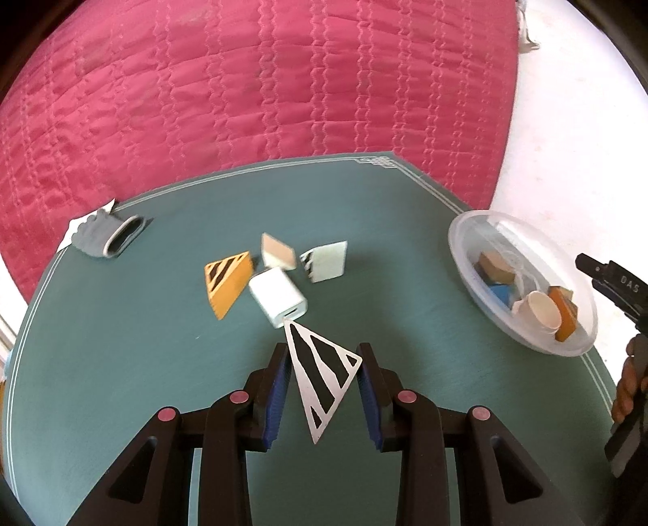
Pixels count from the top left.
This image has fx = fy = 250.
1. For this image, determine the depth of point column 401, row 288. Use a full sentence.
The photo places point column 401, row 288 at a depth of 22.3 cm.
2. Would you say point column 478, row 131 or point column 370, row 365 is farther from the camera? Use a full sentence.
In terms of distance to the camera, between point column 478, row 131 and point column 370, row 365 the larger belongs to point column 478, row 131.
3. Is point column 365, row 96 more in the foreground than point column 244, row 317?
no
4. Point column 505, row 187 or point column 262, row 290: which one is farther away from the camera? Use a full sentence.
Looking at point column 505, row 187 and point column 262, row 290, the one further back is point column 505, row 187.
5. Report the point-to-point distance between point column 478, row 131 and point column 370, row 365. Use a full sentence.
The straight-line distance between point column 478, row 131 and point column 370, row 365 is 77.5 cm.
